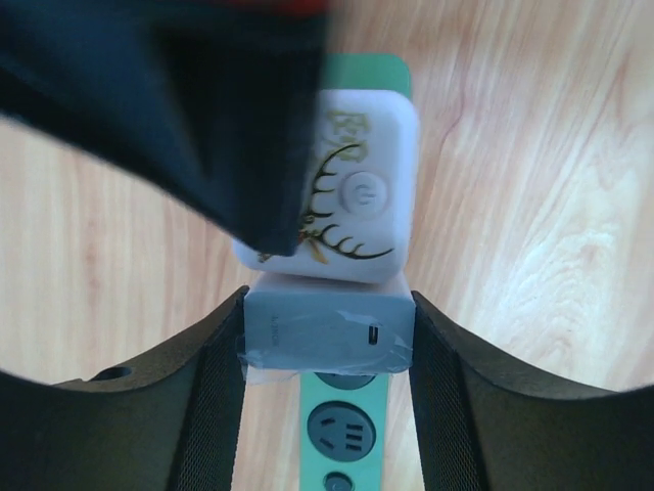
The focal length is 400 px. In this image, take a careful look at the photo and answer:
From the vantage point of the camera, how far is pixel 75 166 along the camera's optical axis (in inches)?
9.38

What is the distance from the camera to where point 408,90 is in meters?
0.164

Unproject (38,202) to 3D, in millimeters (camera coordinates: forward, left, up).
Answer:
(251, 189, 30)

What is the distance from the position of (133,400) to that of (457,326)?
0.079m

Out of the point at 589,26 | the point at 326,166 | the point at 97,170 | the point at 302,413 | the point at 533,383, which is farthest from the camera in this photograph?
the point at 97,170

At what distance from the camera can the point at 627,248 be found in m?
0.185

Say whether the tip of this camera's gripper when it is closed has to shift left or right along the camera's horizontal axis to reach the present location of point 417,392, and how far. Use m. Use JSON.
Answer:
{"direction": "right", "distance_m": 0.026}

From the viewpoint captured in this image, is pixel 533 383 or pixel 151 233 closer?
pixel 533 383

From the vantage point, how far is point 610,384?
0.666ft

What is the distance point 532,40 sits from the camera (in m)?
0.172

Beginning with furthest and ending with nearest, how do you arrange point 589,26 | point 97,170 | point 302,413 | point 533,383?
1. point 97,170
2. point 302,413
3. point 589,26
4. point 533,383

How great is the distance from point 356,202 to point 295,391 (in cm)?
16.9

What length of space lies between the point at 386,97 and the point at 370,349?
0.076m

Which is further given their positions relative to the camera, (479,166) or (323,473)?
(323,473)

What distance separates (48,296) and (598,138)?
337mm

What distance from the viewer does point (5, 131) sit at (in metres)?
0.242

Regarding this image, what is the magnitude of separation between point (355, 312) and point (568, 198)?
127 mm

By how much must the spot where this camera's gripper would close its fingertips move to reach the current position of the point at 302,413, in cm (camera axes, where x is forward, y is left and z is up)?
(5.9, 1.5, -6.6)

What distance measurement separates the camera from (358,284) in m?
0.129

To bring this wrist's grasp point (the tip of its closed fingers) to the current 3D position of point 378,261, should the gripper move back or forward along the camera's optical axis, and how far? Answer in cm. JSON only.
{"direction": "back", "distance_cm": 3.0}

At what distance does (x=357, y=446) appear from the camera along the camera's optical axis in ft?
0.667

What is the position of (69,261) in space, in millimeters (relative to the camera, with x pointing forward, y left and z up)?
(258, 173, -8)

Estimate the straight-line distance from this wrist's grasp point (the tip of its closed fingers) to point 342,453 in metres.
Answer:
0.102

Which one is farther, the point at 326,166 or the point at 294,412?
the point at 294,412

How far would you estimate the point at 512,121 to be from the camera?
182 mm

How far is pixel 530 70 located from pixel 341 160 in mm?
119

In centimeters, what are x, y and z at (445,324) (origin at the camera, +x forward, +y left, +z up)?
(10.7, -3.0, -2.1)
